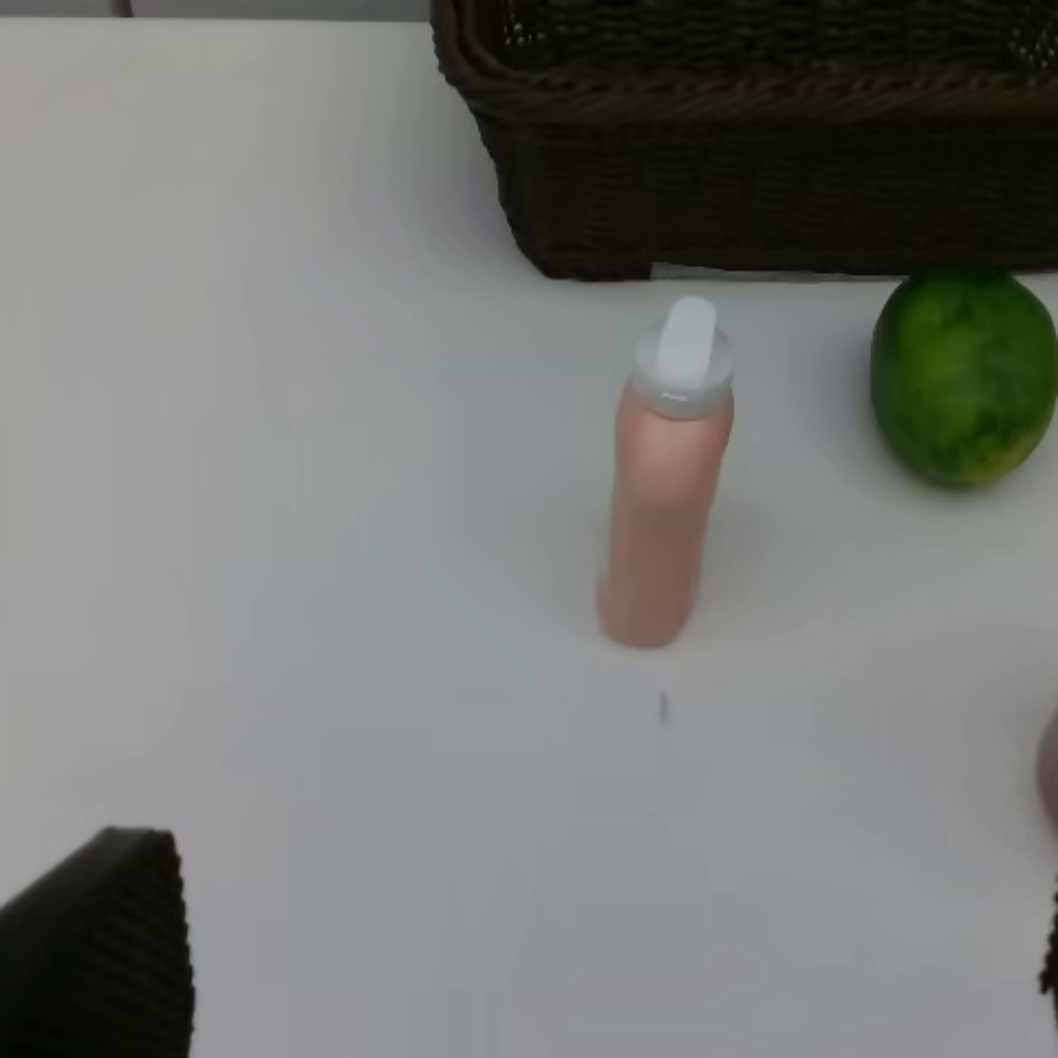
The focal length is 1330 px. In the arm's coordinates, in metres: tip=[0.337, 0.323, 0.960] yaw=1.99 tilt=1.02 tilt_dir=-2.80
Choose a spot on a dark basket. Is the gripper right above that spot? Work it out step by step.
Dark basket: at (867, 137)
Where the gripper would land: below the picture
Gap right in the picture ≈ 0.124 m
Gap up in the picture ≈ 0.339 m
Picture right, in the arm's axes = (cos(yaw), sin(yaw)) = (cos(1.99), sin(1.99)) = (-0.407, 0.913)
Picture up, in the arm's axes = (-sin(yaw), cos(yaw)) = (-0.913, -0.407)
Move = gap right × picture right + gap up × picture up = 0.124 × (-0.407, 0.913) + 0.339 × (-0.913, -0.407) = (-0.360, -0.025) m
New position = tip + move = (0.337, 0.323) + (-0.360, -0.025) = (-0.023, 0.298) m
Distance to move = √((-0.360)² + (-0.025)²) = 0.361 m
Lined up (within 0.02 m)? 0.361 ≥ 0.02, so no
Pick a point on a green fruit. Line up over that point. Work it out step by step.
Green fruit: at (964, 358)
Where the gripper would land: below the picture
Gap right in the picture ≈ 0.151 m
Gap up in the picture ≈ 0.256 m
Picture right, in the arm's axes = (cos(yaw), sin(yaw)) = (cos(1.99), sin(1.99)) = (-0.407, 0.913)
Picture up, in the arm's axes = (-sin(yaw), cos(yaw)) = (-0.913, -0.407)
Move = gap right × picture right + gap up × picture up = 0.151 × (-0.407, 0.913) + 0.256 × (-0.913, -0.407) = (-0.295, 0.034) m
New position = tip + move = (0.337, 0.323) + (-0.295, 0.034) = (0.042, 0.357) m
Distance to move = √((-0.295)² + 0.034²) = 0.297 m
Lined up already (within 0.02 m)? 0.297 ≥ 0.02, so no
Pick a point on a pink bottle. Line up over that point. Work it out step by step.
Pink bottle: at (675, 406)
Where the gripper would land: below the picture
Gap right in the picture ≈ 0.041 m
Gap up in the picture ≈ 0.183 m
Picture right, in the arm's axes = (cos(yaw), sin(yaw)) = (cos(1.99), sin(1.99)) = (-0.407, 0.913)
Picture up, in the arm's axes = (-sin(yaw), cos(yaw)) = (-0.913, -0.407)
Move = gap right × picture right + gap up × picture up = 0.041 × (-0.407, 0.913) + 0.183 × (-0.913, -0.407) = (-0.184, -0.037) m
New position = tip + move = (0.337, 0.323) + (-0.184, -0.037) = (0.153, 0.286) m
Distance to move = √((-0.184)² + (-0.037)²) = 0.188 m
Lined up already (within 0.02 m)? 0.188 ≥ 0.02, so no
